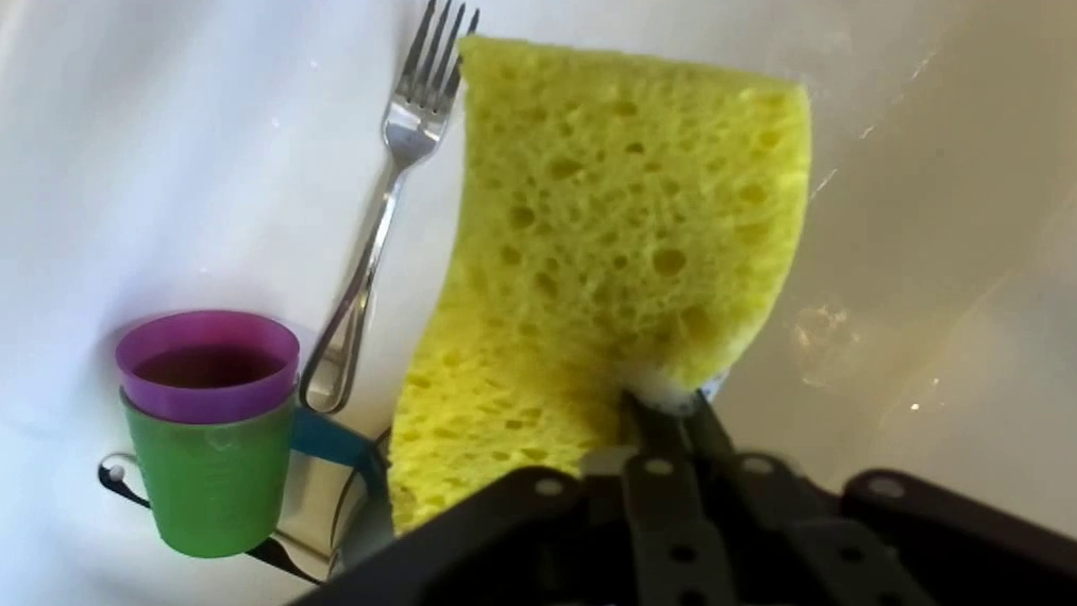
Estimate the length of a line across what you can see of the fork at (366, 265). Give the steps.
True size ≈ 19.8 cm
Opposite edges: (318, 411), (446, 28)
Size in the image = √((446 - 318)² + (411 - 28)²) = 404 px
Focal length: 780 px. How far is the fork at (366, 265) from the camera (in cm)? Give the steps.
Distance = focal length · true size / size in the image = 780 · 19.8 / 404 = 38.2 cm
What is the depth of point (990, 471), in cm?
39.7
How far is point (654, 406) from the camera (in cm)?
15.4
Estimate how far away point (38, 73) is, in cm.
33.4
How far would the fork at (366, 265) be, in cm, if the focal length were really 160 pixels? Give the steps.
Distance = focal length · true size / size in the image = 160 · 19.8 / 404 = 7.8 cm
